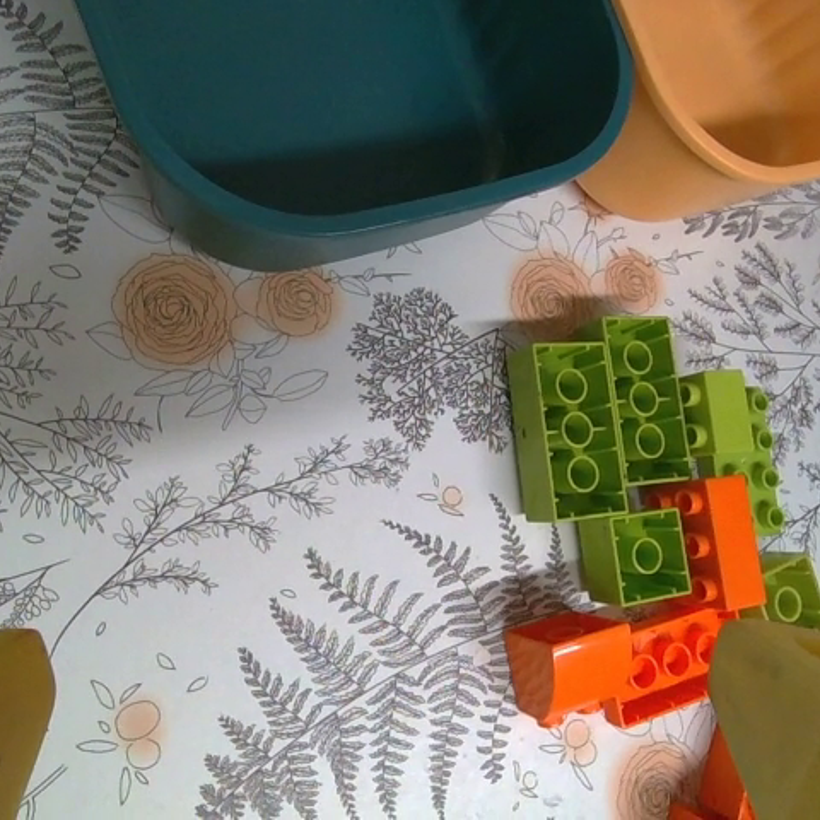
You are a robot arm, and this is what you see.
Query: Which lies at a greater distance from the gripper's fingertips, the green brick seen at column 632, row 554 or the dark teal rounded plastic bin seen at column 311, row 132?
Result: The dark teal rounded plastic bin.
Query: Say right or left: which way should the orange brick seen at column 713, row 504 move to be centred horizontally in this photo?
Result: Left.
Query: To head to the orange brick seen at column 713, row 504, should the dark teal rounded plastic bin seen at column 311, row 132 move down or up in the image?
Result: Down.
